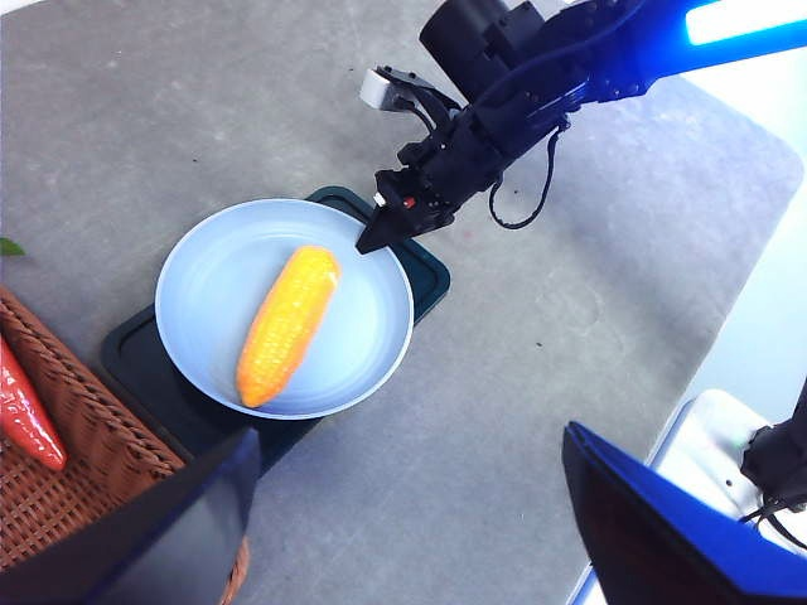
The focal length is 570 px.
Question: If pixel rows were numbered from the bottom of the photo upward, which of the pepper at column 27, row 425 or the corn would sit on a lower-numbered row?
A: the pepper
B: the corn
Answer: A

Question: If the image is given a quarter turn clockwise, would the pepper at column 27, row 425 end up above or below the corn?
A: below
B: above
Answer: B

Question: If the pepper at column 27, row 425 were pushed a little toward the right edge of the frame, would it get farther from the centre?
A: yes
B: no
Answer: B

